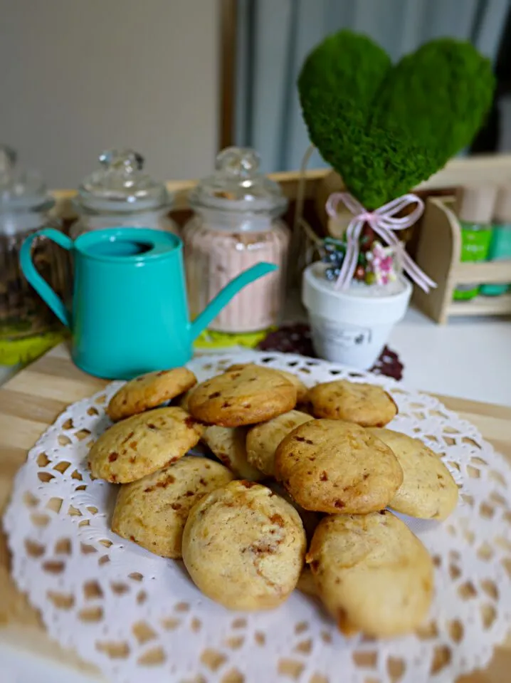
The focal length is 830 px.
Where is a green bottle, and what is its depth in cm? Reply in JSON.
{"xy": [474, 231], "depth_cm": 65.4}
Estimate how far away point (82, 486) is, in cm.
49.2
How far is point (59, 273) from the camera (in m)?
0.641
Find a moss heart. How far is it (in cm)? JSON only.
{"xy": [392, 110], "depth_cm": 52.9}
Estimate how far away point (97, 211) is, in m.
0.616
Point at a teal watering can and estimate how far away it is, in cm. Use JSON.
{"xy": [129, 300], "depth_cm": 56.6}
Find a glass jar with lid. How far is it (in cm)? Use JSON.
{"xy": [237, 241], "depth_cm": 63.0}
